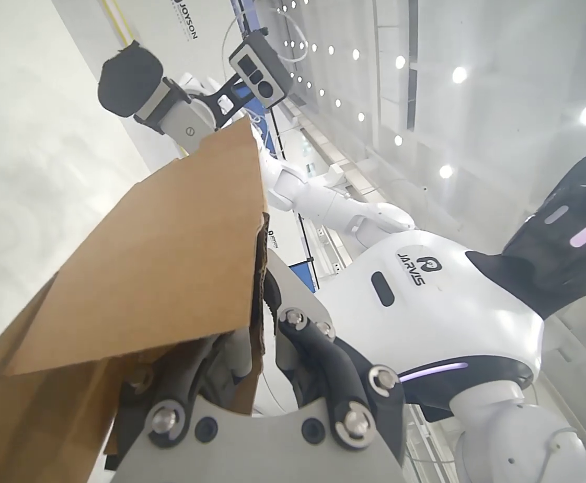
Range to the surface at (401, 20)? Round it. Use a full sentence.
In this image, the depth of the surface at (401, 20) is roughly 466 cm.
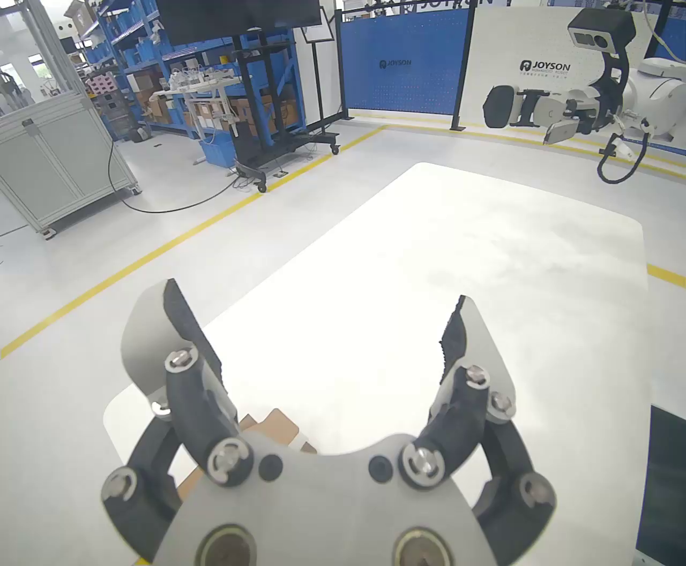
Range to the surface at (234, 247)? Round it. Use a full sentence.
In this image, the depth of the surface at (234, 247) is roughly 168 cm.
